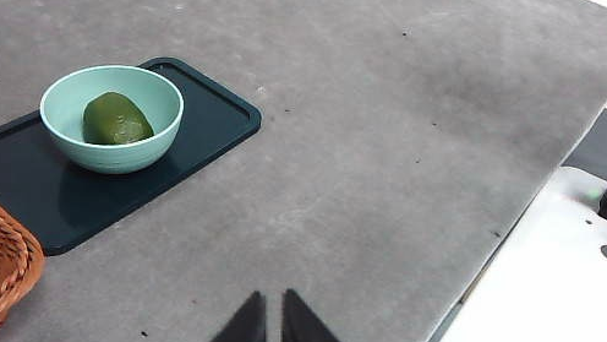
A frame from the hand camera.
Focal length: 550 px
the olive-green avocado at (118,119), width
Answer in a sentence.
The physical width of the olive-green avocado at (118,119) comes out to 5.4 centimeters.

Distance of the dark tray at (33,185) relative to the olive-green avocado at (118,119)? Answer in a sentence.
The Euclidean distance from the olive-green avocado at (118,119) to the dark tray at (33,185) measures 9.3 centimeters.

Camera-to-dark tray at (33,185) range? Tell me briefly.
The dark tray at (33,185) sits 48.8 centimeters from the camera.

